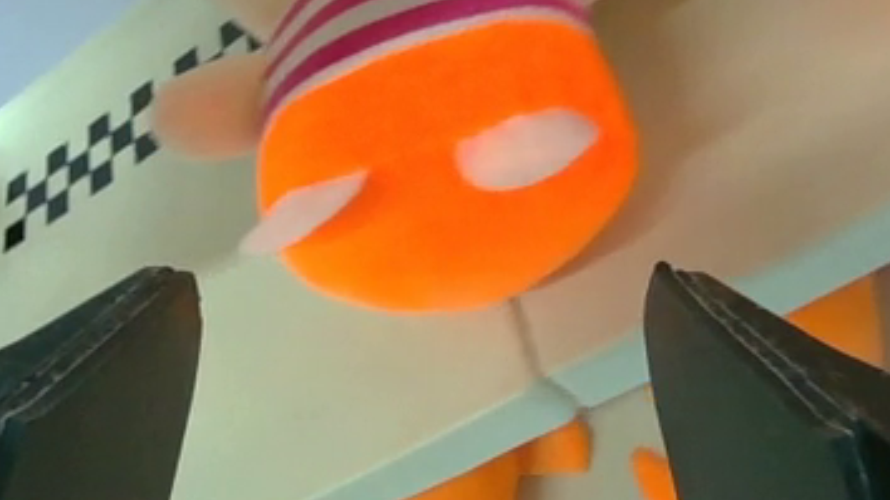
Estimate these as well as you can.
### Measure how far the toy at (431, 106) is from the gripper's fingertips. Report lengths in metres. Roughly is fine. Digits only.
0.05

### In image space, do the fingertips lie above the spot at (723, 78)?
no

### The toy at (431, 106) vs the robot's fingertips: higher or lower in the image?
higher

